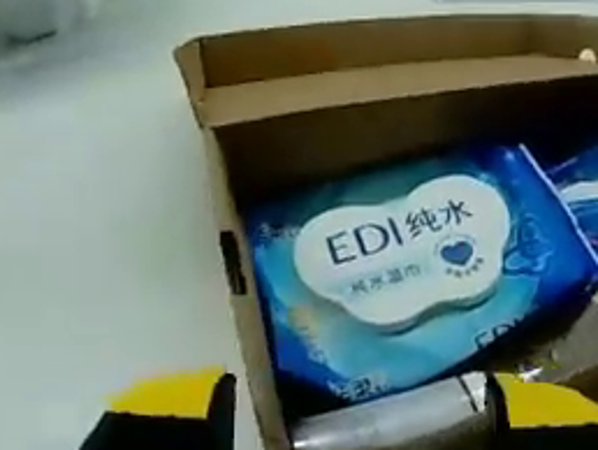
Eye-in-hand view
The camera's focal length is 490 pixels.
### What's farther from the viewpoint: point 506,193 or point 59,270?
Point 59,270.

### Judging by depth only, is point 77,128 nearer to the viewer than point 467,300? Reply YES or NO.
NO.

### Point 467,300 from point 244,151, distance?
Approx. 5.0 in.

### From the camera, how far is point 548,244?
Approx. 8.7 in.

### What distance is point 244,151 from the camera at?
Approx. 9.2 in.

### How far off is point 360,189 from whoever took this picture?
Approx. 10.2 in.

